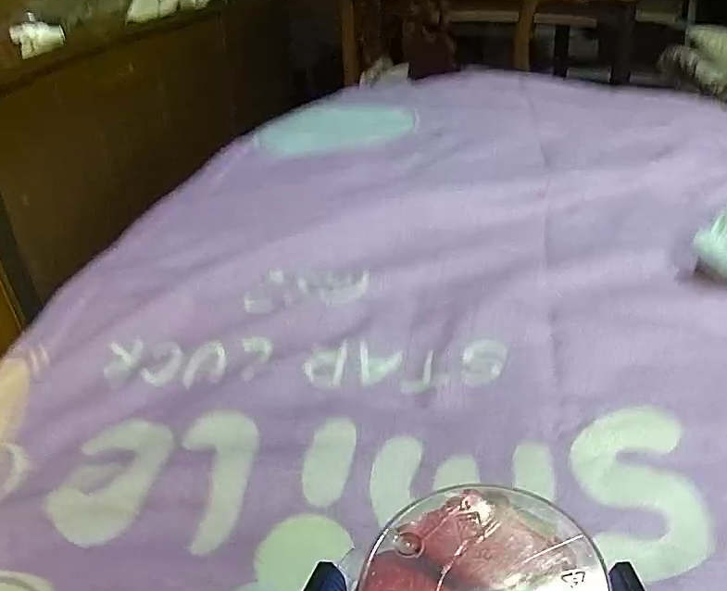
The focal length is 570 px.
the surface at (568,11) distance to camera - 164.0 cm
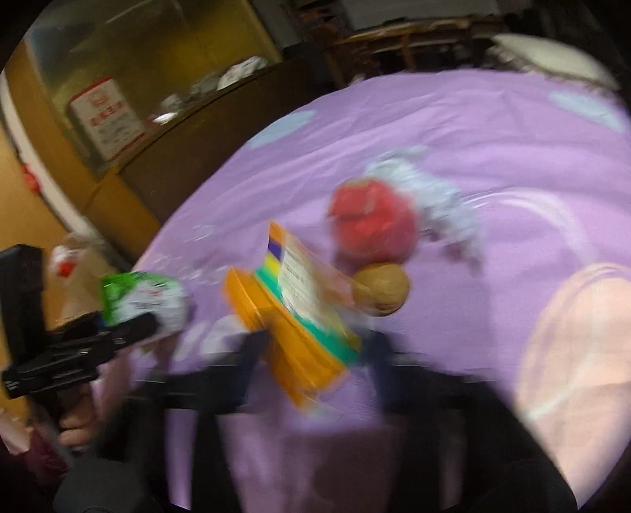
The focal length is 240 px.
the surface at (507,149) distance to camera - 15.6 cm
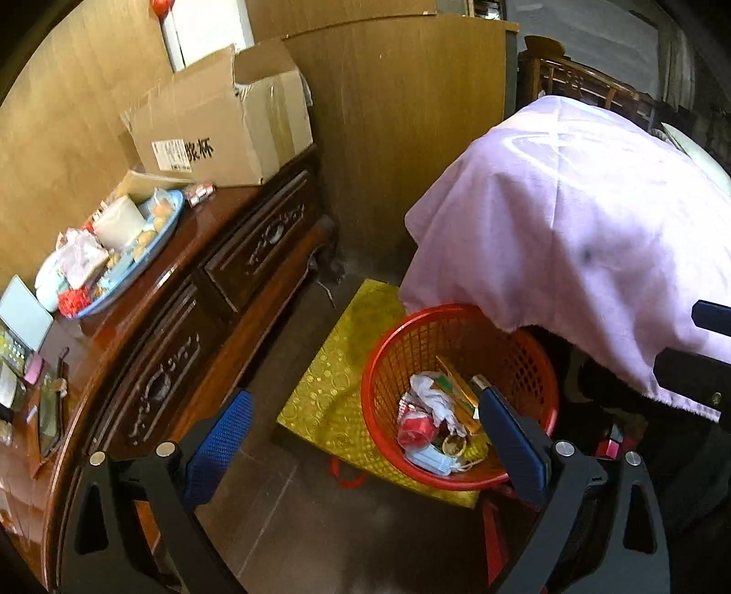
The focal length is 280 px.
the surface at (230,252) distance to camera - 41.5 cm
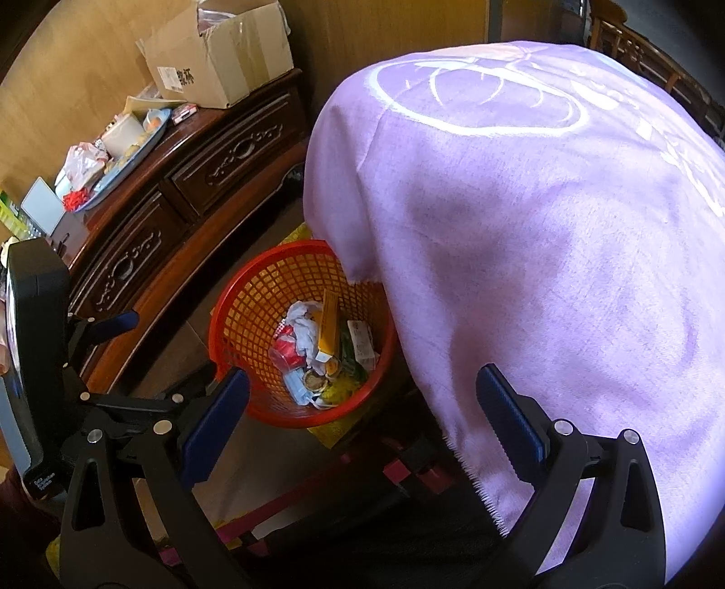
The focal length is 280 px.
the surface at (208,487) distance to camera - 48.8 cm
